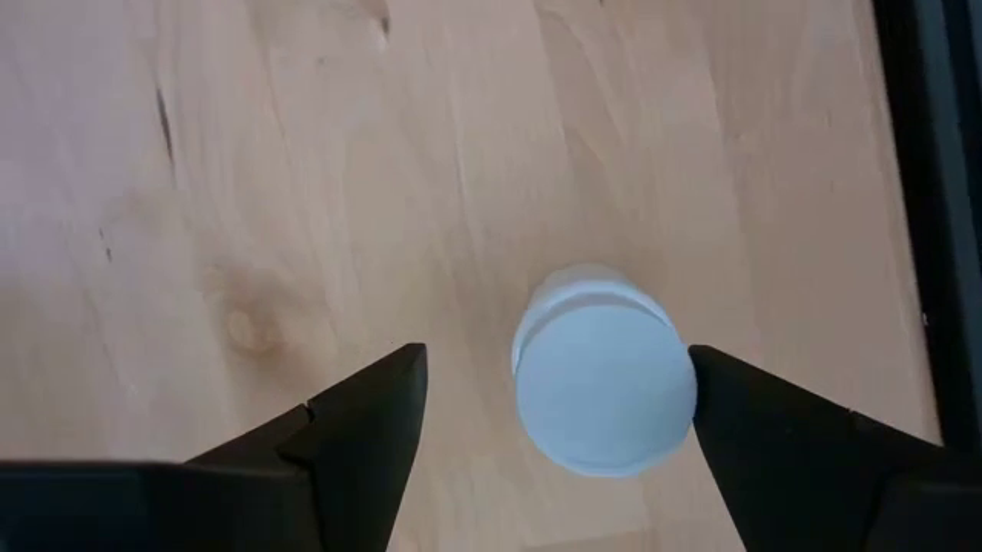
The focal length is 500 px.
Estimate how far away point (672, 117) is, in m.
0.156
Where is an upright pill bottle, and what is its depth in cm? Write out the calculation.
Location: (603, 390)
Edge pixels: (514, 380), (691, 361)
Apparent span = sqrt((691 - 514)^2 + (380 - 361)^2) = 178 px
Real span: about 3.4 cm
Distance from the camera = focal length * real span / apparent span = 500 * 3.4 / 178 = 9.6 cm
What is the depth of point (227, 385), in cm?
18.3
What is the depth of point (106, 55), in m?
0.175
